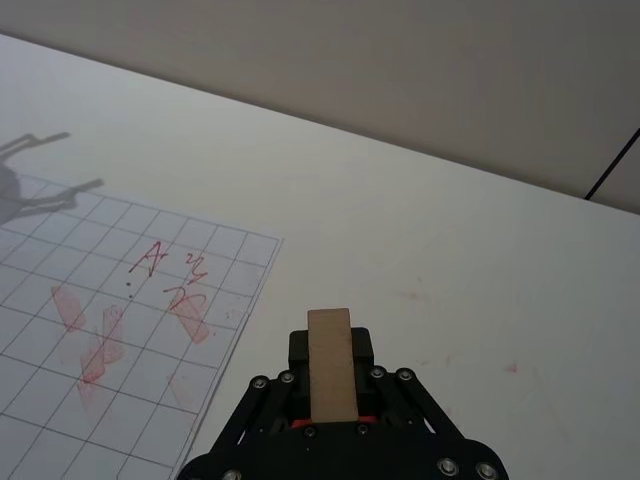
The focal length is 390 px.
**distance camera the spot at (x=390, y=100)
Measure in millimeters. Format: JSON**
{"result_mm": 410}

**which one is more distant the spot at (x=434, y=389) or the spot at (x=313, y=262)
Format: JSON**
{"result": "spot at (x=313, y=262)"}

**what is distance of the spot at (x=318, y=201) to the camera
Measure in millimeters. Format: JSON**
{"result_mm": 342}

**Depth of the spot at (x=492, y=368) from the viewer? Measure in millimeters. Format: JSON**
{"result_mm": 264}

